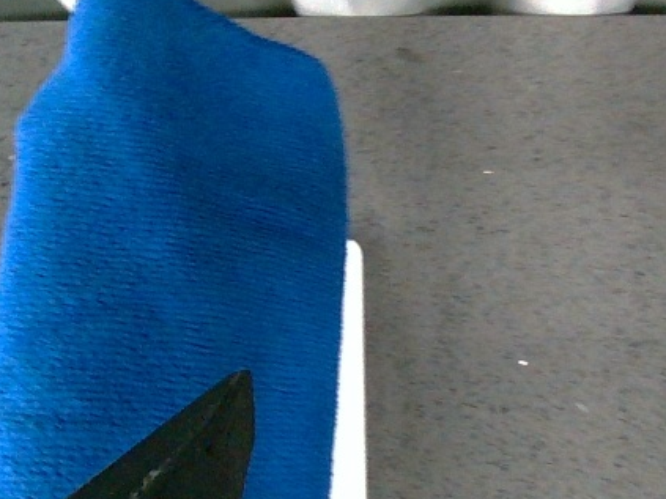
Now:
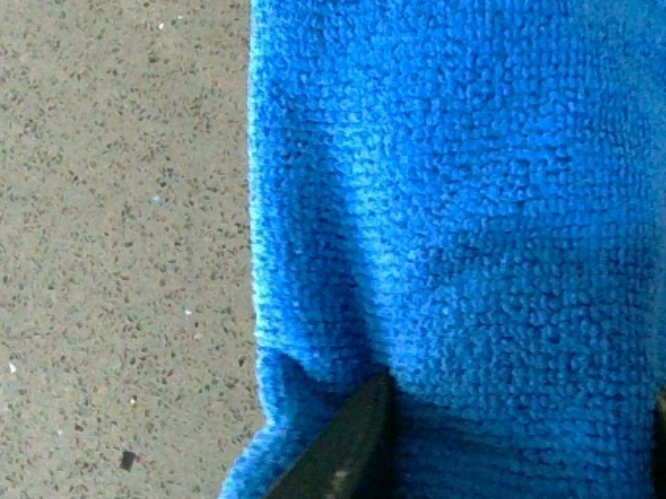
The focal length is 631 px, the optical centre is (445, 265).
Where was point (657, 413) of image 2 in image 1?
on the gripper
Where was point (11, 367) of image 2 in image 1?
out of view
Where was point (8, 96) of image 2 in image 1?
out of view
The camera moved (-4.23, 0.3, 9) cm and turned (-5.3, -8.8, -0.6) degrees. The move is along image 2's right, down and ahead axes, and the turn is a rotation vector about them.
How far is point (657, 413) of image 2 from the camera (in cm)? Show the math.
In image 1: it moves with the camera, so can't triangulate
Depth by eye ≈ 8.5 cm
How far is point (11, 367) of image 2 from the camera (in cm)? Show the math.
In image 1: out of view, so can't triangulate
Depth by eye ≈ 27.8 cm
